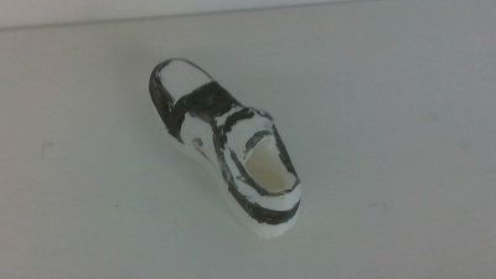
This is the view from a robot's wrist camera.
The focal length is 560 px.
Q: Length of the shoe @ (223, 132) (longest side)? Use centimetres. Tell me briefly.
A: 16.0 centimeters end to end.
